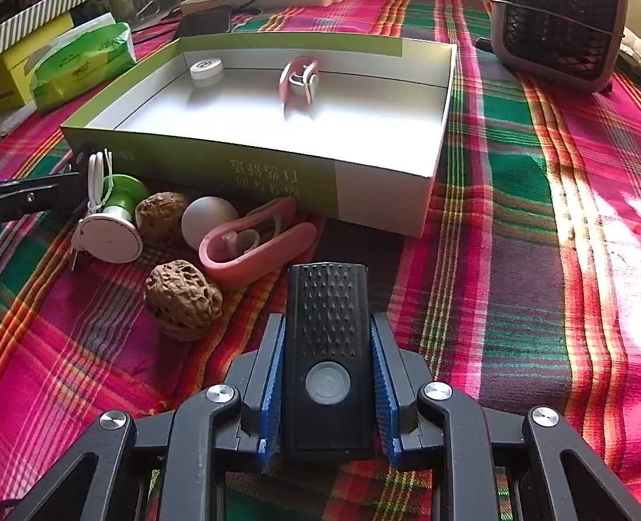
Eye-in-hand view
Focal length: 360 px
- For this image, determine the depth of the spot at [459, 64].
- 10.1 inches
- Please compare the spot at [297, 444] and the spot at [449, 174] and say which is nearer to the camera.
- the spot at [297, 444]
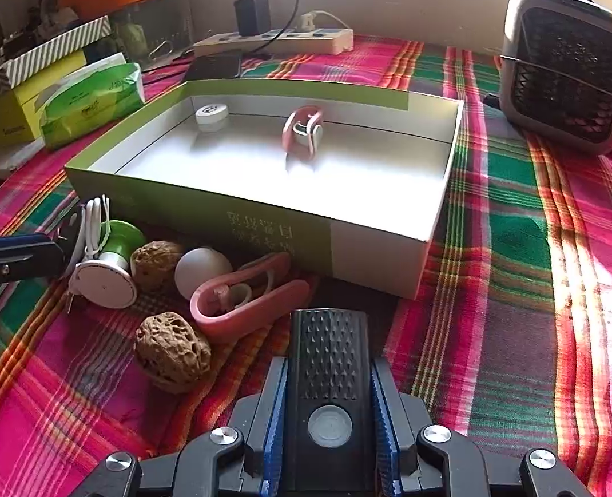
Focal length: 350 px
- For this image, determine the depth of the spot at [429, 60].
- 16.0 inches
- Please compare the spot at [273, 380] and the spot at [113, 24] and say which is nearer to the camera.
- the spot at [273, 380]
